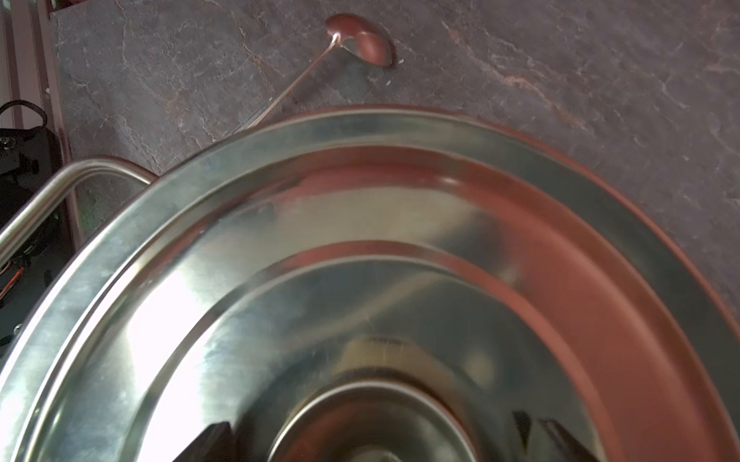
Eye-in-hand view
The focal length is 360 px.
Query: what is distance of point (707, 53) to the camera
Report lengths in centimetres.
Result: Its depth is about 35.9 centimetres.
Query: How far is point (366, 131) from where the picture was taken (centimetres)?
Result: 15.0 centimetres.
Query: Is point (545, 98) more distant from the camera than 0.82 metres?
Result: no
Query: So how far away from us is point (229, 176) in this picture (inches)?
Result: The camera is 5.7 inches from point (229, 176).
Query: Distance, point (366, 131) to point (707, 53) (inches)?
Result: Roughly 16.6 inches.
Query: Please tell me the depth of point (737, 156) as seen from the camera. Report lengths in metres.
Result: Maybe 0.319 metres.
